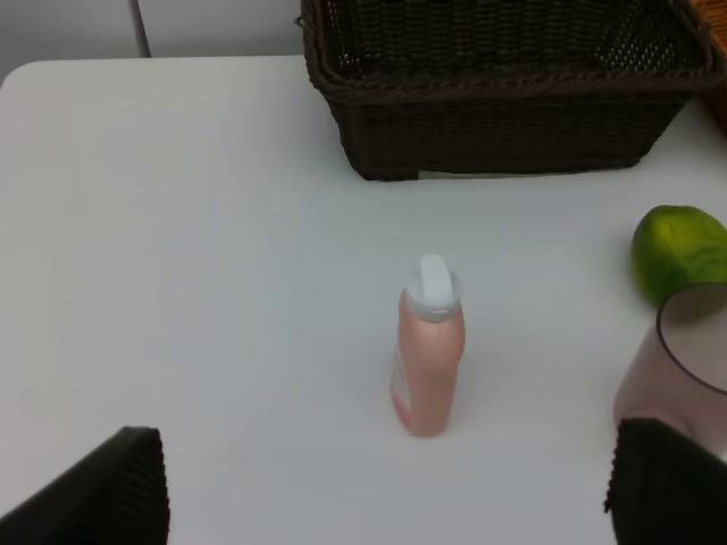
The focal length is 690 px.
how far left-right is the bottle seen at (429,349) relative to the hand 1.1in to the right.
Can you confirm the mauve cup seen at (675,383) lies to the right of the end effector? Yes or no? Yes.
What is the depth gap between the gripper fingertips and the mauve cup seen at (675,383), along the approach direction only? 7.3in.
